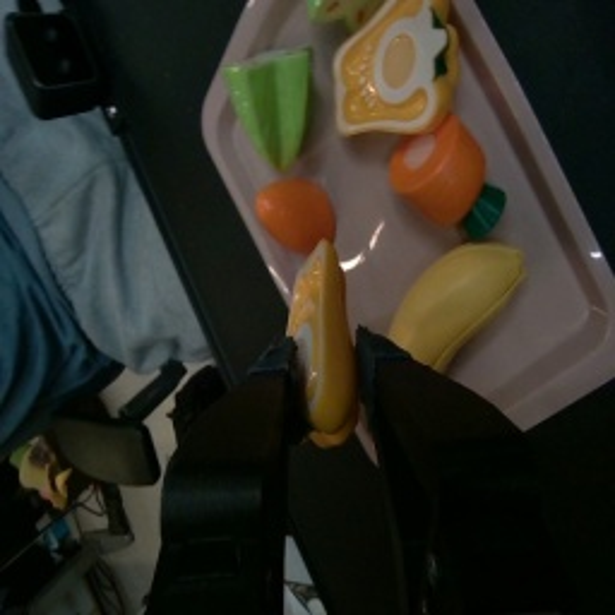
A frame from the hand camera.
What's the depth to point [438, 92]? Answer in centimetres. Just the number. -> 15.5
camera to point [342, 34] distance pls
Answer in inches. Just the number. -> 7.7
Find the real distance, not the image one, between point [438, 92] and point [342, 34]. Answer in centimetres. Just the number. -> 6.8
